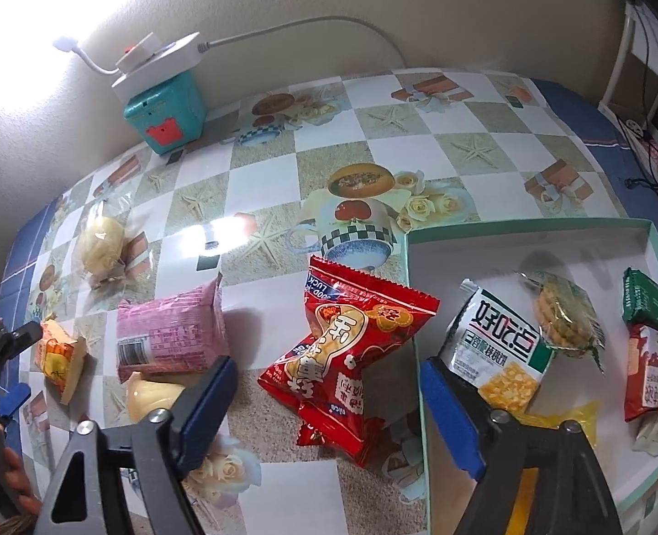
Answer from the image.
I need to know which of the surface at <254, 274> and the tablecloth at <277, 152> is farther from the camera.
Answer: tablecloth at <277, 152>
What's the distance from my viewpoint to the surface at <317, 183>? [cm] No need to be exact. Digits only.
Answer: 23
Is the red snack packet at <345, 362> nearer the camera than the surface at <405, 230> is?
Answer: Yes
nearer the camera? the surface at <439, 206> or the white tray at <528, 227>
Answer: white tray at <528, 227>
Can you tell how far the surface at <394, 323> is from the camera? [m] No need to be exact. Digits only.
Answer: 0.12
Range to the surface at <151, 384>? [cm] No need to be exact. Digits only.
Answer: 14
